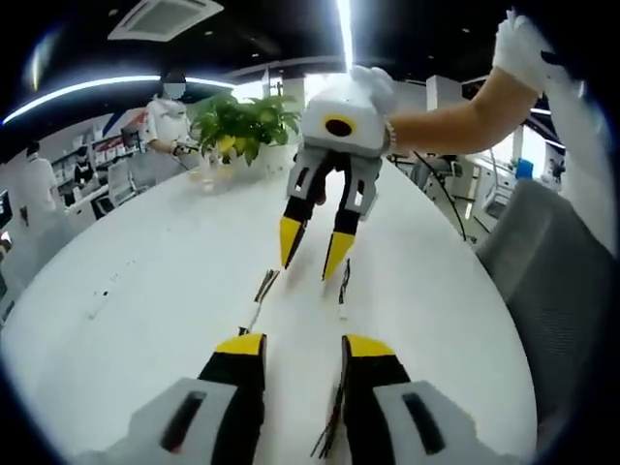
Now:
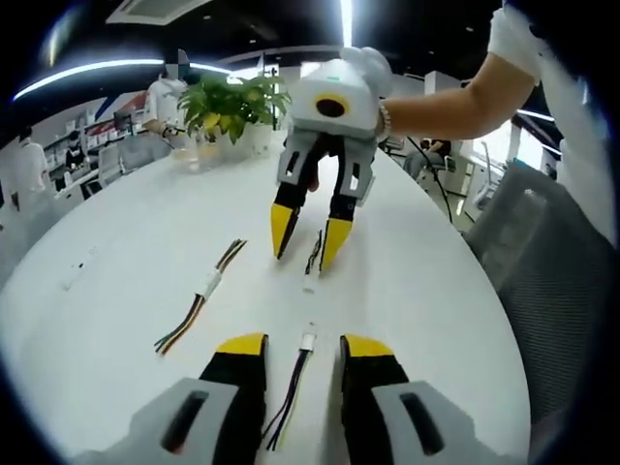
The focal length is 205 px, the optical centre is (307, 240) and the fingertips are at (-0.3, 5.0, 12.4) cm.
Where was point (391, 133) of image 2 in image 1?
[397, 149]
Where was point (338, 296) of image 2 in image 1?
[345, 307]
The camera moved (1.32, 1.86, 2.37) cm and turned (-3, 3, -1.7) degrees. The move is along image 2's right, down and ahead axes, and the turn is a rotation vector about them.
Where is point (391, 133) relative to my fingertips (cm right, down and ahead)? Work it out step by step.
In image 1: (397, 149)
Lens distortion: too large to triangulate
Depth by eye: about 22.6 cm
Right of the camera: about 11.0 cm
Down from the camera: about -14.1 cm
From the fingertips = (right, down, depth) - fingertips = (11.0, -14.1, 22.6) - (-0.3, 5.0, 12.4) = (11.3, -19.1, 10.2) cm
Would closing now pinch that exact spot? no
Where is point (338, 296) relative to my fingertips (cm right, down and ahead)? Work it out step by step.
In image 1: (345, 307)
Lens distortion: small
Without the rotation = (345, 307) rotated by (3, -3, 1.7) degrees = (332, 296)
Disparity in x = 332 - 338 = -6 px, too small to triangulate
Depth by eye: about 17.6 cm
Right of the camera: about 2.7 cm
Down from the camera: about 5.0 cm
From the fingertips = (right, down, depth) - fingertips = (2.7, 5.0, 17.6) - (-0.3, 5.0, 12.4) = (3.0, 0.0, 5.2) cm
Would closing now pinch that exact spot? no
